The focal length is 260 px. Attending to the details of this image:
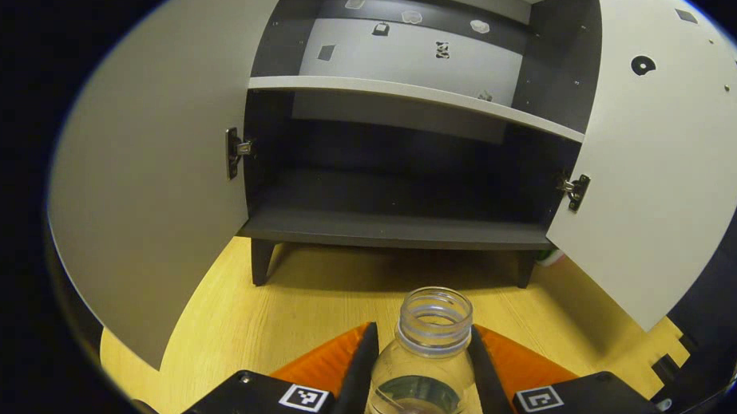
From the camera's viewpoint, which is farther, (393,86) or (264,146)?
(264,146)

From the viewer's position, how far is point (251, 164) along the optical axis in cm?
29.4

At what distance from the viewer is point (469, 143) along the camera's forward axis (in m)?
0.507

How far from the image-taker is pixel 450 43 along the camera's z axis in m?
0.429

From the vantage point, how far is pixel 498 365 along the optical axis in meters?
0.080

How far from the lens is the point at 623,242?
0.569 feet

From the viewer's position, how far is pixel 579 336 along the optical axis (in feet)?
0.840

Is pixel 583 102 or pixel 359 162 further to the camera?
pixel 359 162

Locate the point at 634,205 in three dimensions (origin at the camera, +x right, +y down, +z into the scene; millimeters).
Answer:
(281, -9, 163)

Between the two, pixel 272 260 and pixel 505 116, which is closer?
pixel 505 116

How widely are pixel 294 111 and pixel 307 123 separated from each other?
41 millimetres

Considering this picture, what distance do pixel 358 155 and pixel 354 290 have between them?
305 millimetres

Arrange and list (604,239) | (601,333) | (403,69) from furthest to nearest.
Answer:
(403,69), (601,333), (604,239)

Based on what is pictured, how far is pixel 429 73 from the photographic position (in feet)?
1.525

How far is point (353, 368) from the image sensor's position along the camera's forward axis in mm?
89

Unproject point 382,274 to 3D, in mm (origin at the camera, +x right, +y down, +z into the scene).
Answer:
(20, 125, 406)

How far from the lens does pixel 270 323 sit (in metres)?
0.299

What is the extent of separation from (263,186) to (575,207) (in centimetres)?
44.6

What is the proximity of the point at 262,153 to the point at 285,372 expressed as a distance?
318 mm

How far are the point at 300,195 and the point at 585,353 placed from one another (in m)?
0.529

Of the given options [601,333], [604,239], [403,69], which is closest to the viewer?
[604,239]

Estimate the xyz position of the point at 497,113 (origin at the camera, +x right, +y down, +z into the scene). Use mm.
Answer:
(141, -125, 246)

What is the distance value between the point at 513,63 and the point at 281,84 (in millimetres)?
518
